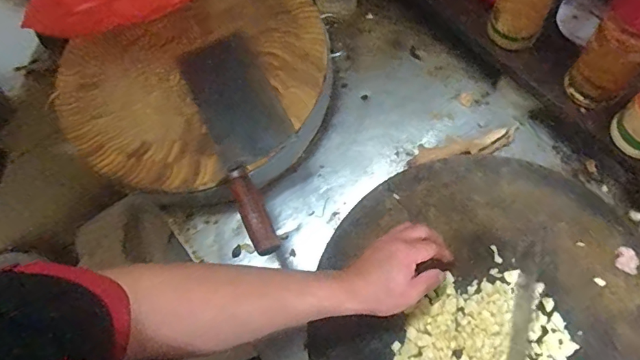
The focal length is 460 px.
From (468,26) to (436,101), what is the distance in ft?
0.414

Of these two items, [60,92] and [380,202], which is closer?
[380,202]

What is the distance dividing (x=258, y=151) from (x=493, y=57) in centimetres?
36.6

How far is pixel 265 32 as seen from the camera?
0.648 metres

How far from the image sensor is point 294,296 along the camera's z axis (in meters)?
0.441

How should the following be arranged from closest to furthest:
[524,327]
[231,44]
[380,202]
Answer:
[524,327] < [380,202] < [231,44]

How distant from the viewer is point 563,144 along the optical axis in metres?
0.610

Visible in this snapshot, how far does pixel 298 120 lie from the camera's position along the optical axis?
60.5 centimetres

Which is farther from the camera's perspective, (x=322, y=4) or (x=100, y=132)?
(x=322, y=4)

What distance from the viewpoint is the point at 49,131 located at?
0.908 meters

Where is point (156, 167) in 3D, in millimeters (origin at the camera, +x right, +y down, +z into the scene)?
(-207, -17, 593)

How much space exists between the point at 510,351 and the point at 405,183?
0.222 meters

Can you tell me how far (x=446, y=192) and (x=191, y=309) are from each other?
0.335 metres

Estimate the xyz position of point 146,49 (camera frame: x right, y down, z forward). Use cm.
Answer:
(-24.8, -18.7, 66.5)

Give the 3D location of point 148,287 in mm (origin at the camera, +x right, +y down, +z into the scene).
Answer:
(-140, 87, 387)

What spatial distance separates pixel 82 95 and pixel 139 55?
0.095 meters

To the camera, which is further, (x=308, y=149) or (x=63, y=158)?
(x=63, y=158)

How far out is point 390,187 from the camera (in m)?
0.587

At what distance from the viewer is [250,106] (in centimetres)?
61.2

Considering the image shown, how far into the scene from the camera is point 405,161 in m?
0.636

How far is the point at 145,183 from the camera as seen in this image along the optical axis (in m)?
0.590

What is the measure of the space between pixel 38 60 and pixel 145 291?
604mm

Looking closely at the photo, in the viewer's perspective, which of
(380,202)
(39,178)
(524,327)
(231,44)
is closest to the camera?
(524,327)
